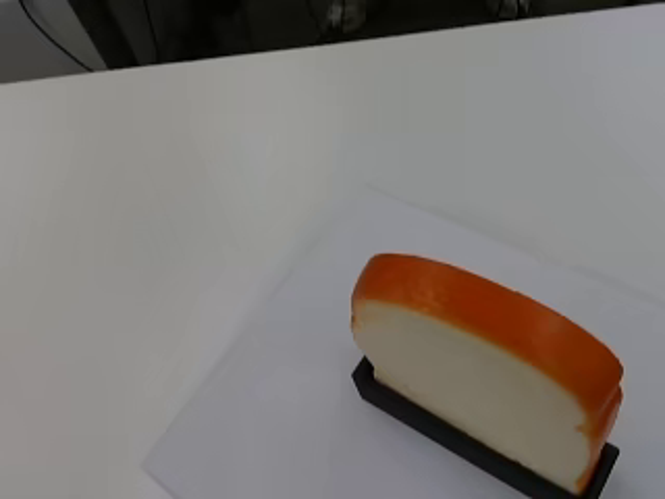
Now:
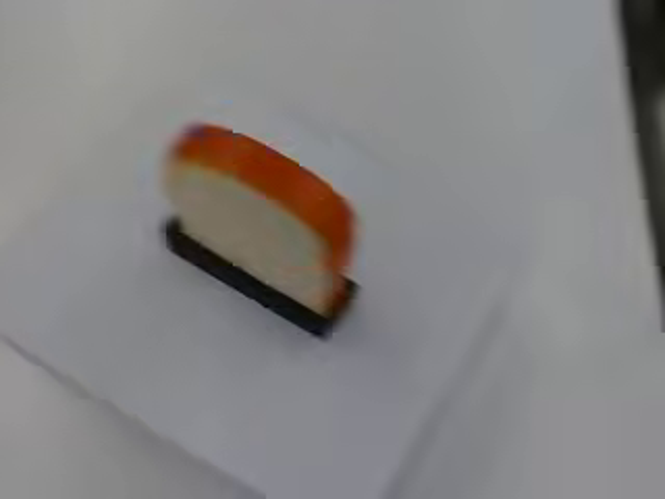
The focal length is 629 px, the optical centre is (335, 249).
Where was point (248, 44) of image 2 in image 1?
[428, 160]
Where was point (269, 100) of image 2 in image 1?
[458, 218]
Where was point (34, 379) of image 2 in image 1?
out of view
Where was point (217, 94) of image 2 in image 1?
[398, 218]
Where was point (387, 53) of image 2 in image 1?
[595, 148]
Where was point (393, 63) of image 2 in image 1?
[605, 159]
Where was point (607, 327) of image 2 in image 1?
out of view
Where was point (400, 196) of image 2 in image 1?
[642, 320]
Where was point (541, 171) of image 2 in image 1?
out of view
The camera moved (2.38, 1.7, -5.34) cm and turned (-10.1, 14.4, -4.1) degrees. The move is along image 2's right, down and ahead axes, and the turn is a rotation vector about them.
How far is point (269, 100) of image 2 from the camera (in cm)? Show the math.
Match in image 1: (458, 218)
Lens distortion: small
Corrected for the turn = (458, 218) rotated by (10.1, -14.4, 4.1) degrees = (305, 109)
Parallax in x = 305 - 269 = 36 px
Pixels from centre = 305 - 335 = -30 px
Depth = (focal length * move right - pixels from centre * move ahead) / parallax = (629 * 2.38 - (-30) * (-5.34)) / 36 = (1497.02 - 160.2) / 36 = 1336.82 / 36 = 37.1 cm
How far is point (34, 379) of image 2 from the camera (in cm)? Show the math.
Match in image 1: out of view, so can't triangulate
Depth by eye: about 33.0 cm
